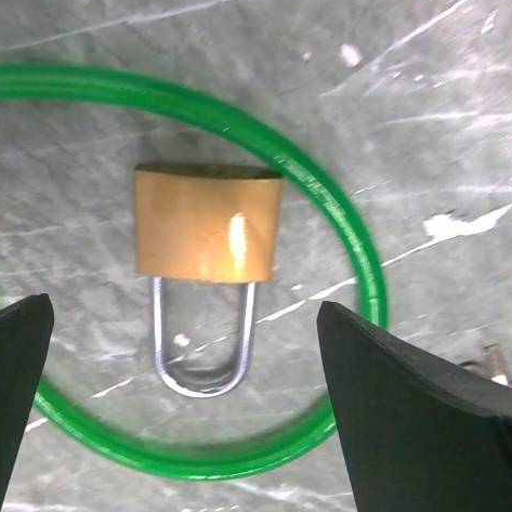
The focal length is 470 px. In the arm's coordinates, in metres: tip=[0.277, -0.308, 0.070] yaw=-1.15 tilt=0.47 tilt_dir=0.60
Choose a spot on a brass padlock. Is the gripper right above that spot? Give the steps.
Brass padlock: at (206, 204)
Spot straight below the gripper: (197, 257)
Gap right in the image ≈ 0.003 m
Gap up in the image ≈ 0.022 m
Image right, in the arm's axes = (cos(yaw), sin(yaw)) = (cos(-1.15), sin(-1.15)) = (0.408, -0.913)
Image up, in the arm's axes = (-sin(yaw), cos(yaw)) = (0.913, 0.408)
Move = gap right × image right + gap up × image up = 0.003 × (0.408, -0.913) + 0.022 × (0.913, 0.408) = (0.021, 0.006) m
New position = tip + move = (0.277, -0.308) + (0.021, 0.006) = (0.298, -0.302) m
Distance to move = √(0.021² + 0.006²) = 0.022 m
Lined up (within 0.02 m)? 0.022 ≥ 0.02, so no
